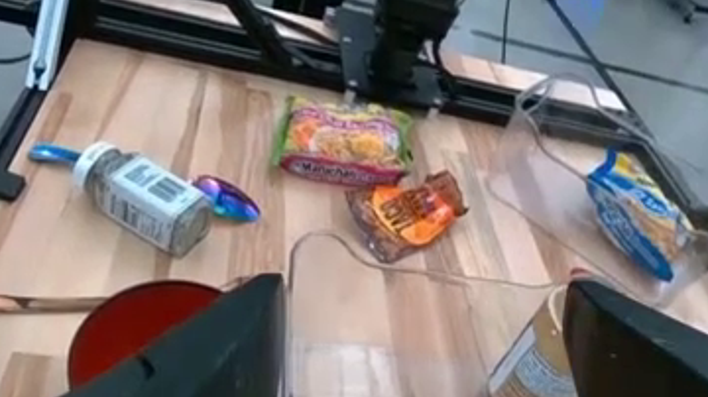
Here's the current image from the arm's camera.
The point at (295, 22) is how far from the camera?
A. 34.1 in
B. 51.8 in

A

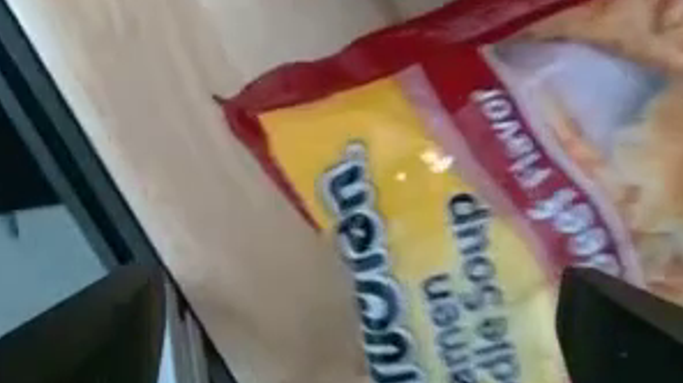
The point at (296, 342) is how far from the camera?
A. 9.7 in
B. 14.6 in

A

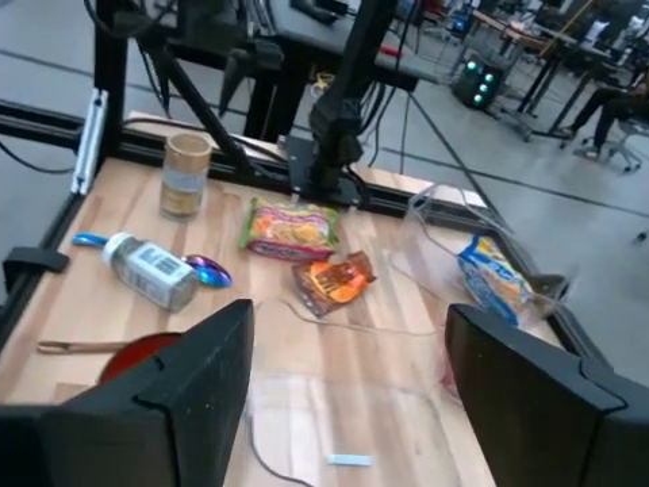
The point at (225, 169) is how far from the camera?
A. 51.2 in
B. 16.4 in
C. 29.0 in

C

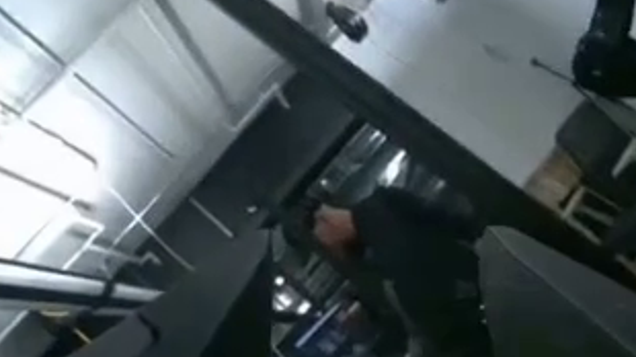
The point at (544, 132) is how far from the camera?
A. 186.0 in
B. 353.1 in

A

